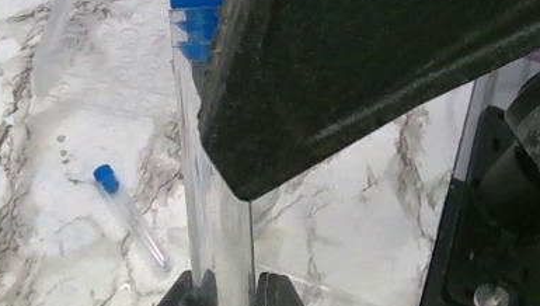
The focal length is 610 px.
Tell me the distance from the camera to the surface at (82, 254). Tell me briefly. The camera is 0.375 m from the surface at (82, 254).
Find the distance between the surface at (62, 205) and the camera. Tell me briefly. I'd say 0.391 m.
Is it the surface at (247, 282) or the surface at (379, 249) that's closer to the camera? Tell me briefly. That's the surface at (247, 282).
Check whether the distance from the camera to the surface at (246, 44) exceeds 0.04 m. yes
